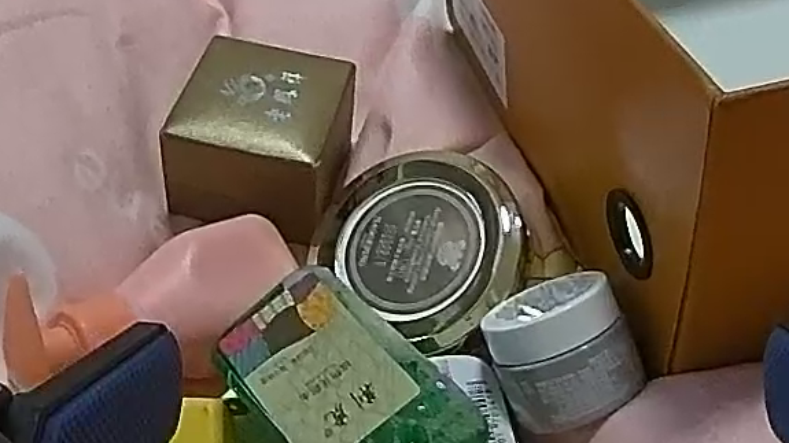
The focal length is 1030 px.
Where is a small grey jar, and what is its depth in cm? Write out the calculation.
Position in the image: (564, 353)
Endpoints: (501, 393), (631, 332)
Size in the image = √((631 − 501)² + (393 − 332)²) = 144 px
Actual size ≈ 4.0 cm
Depth = focal length × actual size / size in the image = 1030 × 4.0 / 144 = 28.6 cm
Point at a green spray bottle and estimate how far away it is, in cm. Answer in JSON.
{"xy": [351, 405], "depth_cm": 25.8}
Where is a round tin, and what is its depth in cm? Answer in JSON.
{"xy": [420, 236], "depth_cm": 32.8}
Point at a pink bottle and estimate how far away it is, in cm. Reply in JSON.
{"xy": [180, 274], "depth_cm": 31.0}
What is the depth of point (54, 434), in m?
0.10
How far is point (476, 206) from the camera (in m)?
0.33
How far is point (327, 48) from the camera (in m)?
0.43
